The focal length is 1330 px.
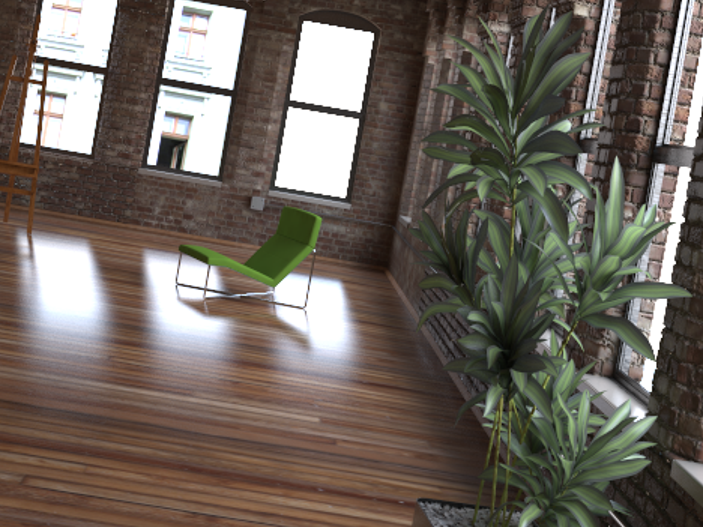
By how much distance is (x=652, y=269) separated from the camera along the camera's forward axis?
5.64 metres

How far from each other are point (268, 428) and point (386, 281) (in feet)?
24.6

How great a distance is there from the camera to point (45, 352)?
772 cm

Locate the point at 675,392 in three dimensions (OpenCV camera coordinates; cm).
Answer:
(110, 44, 460)

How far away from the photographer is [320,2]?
14.9 metres

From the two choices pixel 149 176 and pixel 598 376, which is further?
pixel 149 176

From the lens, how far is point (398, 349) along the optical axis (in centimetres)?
1003

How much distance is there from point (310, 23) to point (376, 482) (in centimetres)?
969

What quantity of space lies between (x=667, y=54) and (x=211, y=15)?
991 centimetres

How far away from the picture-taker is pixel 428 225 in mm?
4564

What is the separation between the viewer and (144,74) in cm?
1490

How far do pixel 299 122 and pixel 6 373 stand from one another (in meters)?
8.55

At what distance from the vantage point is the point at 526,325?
4365 millimetres

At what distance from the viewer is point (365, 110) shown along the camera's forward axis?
1522cm

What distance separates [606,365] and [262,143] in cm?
954

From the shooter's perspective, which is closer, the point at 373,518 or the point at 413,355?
the point at 373,518

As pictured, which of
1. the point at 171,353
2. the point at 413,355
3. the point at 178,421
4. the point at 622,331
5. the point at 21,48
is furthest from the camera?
the point at 21,48

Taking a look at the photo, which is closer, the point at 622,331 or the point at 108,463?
the point at 622,331

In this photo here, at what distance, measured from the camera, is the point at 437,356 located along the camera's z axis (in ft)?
32.8

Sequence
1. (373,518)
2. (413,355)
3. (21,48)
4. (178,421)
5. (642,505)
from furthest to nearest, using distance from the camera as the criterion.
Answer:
1. (21,48)
2. (413,355)
3. (178,421)
4. (373,518)
5. (642,505)

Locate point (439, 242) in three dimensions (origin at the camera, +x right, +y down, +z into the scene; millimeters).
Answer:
(303, -74, 4606)

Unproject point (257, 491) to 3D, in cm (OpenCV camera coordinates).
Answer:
(-40, 96, 572)

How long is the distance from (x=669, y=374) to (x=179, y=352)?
4.34 metres
